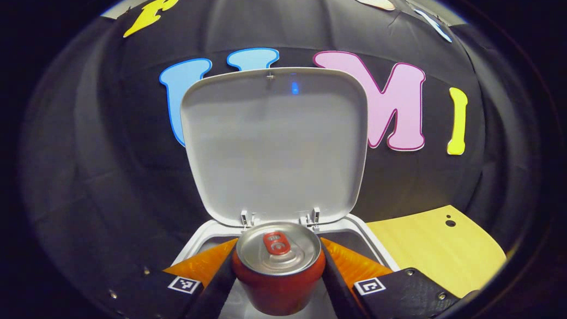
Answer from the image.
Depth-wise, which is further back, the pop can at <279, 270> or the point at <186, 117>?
the point at <186, 117>

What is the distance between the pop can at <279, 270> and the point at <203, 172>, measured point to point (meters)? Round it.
0.14 m

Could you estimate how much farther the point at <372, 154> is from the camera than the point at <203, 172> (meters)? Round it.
0.27 m

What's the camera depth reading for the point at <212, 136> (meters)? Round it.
0.16 m

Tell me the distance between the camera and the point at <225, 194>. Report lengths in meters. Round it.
0.19 m

